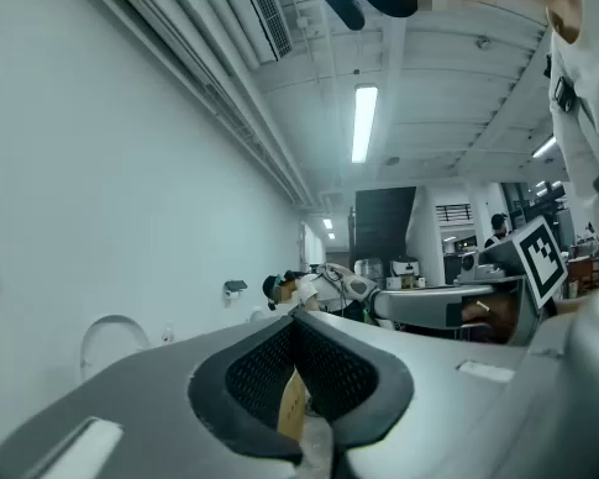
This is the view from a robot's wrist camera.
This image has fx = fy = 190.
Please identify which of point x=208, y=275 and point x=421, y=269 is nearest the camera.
Point x=208, y=275.

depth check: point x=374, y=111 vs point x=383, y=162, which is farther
Point x=383, y=162.

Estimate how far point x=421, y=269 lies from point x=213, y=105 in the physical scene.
4.55 m.

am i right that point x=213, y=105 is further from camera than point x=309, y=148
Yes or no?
No.

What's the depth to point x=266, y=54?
0.96 m.

